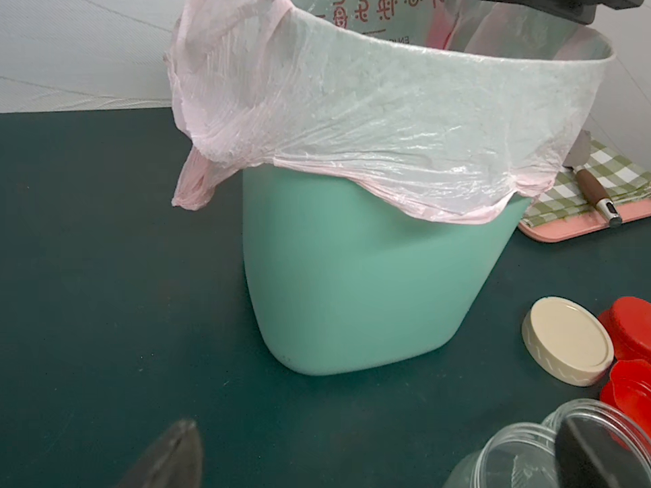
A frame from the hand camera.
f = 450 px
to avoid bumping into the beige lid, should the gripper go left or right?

left

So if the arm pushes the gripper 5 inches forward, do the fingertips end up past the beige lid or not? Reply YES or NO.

NO.

